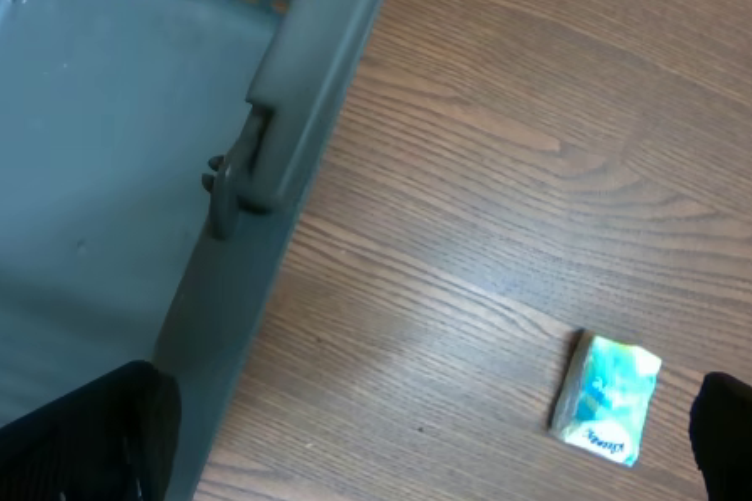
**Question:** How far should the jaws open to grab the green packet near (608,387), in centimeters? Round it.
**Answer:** 5 cm

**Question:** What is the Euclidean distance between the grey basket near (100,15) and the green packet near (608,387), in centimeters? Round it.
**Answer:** 43 cm

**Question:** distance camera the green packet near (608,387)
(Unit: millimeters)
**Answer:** 352 mm

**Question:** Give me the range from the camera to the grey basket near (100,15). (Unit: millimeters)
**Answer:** 378 mm

